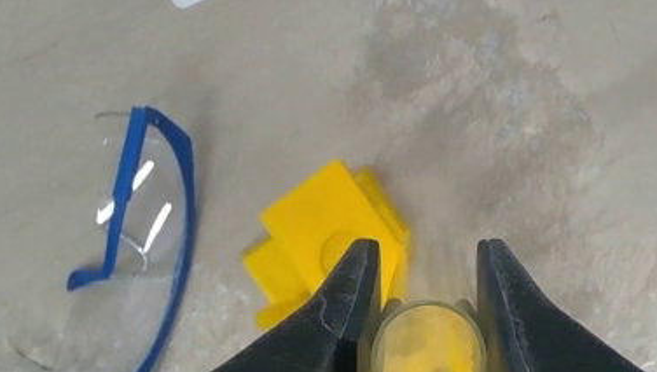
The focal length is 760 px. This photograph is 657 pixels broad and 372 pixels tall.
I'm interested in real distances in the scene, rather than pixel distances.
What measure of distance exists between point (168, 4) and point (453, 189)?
6.94 inches

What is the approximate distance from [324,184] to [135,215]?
0.14 metres

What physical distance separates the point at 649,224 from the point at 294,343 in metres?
0.31

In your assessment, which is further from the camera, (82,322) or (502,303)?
(82,322)

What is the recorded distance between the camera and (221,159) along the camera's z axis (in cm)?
39.7

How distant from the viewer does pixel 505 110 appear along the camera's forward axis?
37.3 centimetres

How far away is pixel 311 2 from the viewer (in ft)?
1.29

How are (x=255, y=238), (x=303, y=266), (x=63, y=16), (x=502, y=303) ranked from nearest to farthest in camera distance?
(x=502, y=303)
(x=303, y=266)
(x=255, y=238)
(x=63, y=16)

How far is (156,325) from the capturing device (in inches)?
15.62

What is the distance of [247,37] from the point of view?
399mm

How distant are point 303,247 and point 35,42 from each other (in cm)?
21.3

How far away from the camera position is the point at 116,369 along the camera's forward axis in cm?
39.8

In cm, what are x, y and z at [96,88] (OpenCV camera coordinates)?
(-11.7, -5.1, 41.1)

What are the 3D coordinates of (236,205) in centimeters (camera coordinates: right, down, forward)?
(-4.5, 1.0, 39.4)

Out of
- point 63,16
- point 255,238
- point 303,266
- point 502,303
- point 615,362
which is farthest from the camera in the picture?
point 63,16

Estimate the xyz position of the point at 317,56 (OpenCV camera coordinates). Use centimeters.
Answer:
(-0.5, -6.6, 39.2)

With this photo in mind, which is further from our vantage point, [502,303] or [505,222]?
[505,222]

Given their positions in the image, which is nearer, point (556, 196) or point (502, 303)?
point (502, 303)

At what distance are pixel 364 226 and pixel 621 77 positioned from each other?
16.7 centimetres

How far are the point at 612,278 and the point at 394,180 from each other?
0.12m

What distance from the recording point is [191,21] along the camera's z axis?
1.328ft

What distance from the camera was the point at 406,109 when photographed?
0.38 m

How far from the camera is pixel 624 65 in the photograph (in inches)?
14.32
